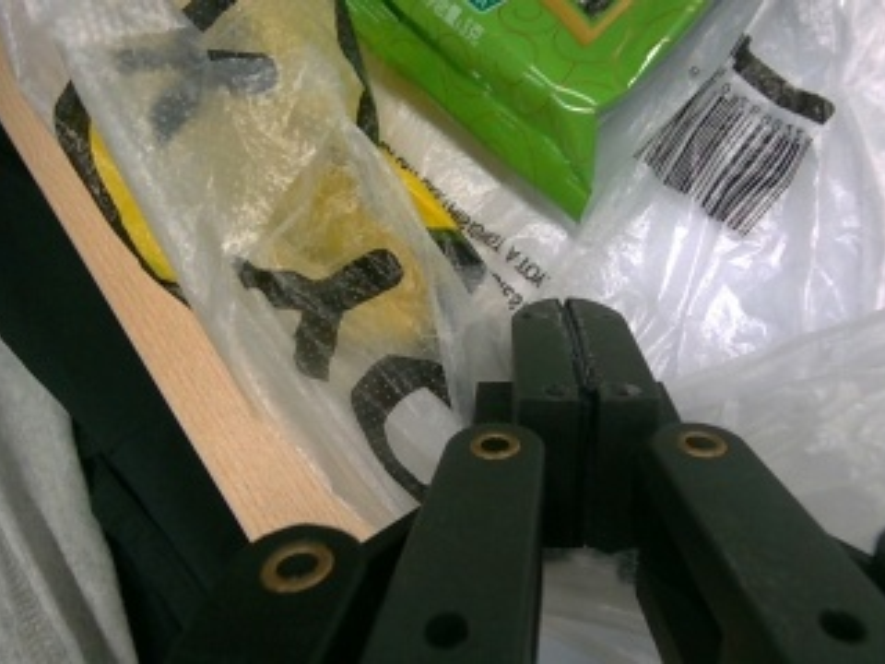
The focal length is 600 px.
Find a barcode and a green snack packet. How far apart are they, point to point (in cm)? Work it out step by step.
Barcode: at (725, 153), depth ≈ 11.0 cm
Green snack packet: at (526, 65), depth ≈ 10.7 cm
Offset across the image ≈ 4.0 cm
Depth offset = 11.0 − 10.7 = 0.3 cm
Distance = √(offset across the image² + depth offset²) = √(4.0² + 0.3²) = 4.0 cm
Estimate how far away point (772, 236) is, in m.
0.107
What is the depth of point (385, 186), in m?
0.104
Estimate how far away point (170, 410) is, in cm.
17.3
